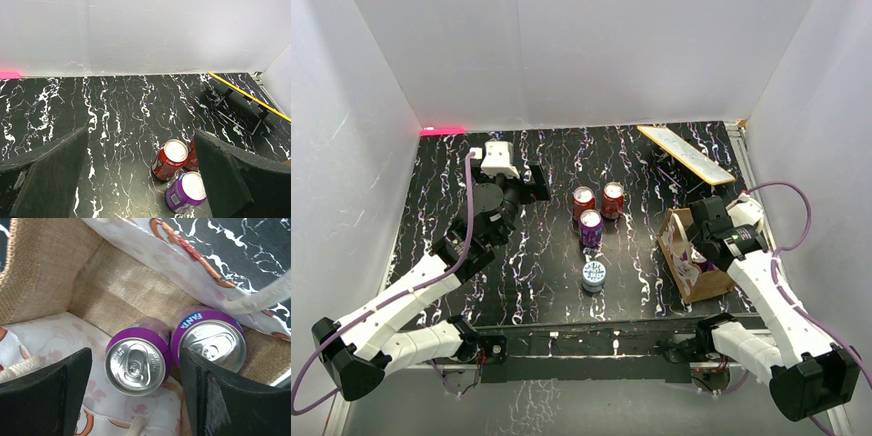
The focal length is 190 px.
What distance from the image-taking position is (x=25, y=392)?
0.065 m

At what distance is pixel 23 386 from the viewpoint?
2.88 inches

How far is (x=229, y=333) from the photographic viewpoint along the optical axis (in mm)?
152

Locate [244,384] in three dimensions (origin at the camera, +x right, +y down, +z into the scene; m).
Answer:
(0.040, 0.023, 0.076)

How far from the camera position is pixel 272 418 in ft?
0.166

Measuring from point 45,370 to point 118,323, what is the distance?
0.185 m

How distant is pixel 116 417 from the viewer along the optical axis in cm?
17.4

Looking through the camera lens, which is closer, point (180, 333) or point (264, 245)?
point (180, 333)

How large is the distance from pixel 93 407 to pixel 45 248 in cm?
14.6

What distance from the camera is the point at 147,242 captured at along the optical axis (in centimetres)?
16.2

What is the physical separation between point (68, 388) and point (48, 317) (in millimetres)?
145

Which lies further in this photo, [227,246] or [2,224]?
[2,224]

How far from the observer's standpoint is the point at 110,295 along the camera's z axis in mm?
271

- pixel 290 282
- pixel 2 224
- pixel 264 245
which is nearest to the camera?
pixel 290 282

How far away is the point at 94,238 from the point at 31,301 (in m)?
0.106

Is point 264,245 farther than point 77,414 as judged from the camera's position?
Yes

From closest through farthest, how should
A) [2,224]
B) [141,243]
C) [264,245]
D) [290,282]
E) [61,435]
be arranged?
[290,282] → [61,435] → [141,243] → [264,245] → [2,224]

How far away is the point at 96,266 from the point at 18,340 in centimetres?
14.8

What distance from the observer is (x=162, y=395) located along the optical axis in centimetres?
20.7

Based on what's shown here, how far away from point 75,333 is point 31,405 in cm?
17.1

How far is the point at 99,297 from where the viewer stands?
0.274 m

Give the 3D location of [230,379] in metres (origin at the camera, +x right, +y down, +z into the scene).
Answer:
(0.037, 0.023, 0.083)

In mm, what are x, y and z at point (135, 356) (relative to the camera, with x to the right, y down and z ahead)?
(-8, 25, 160)
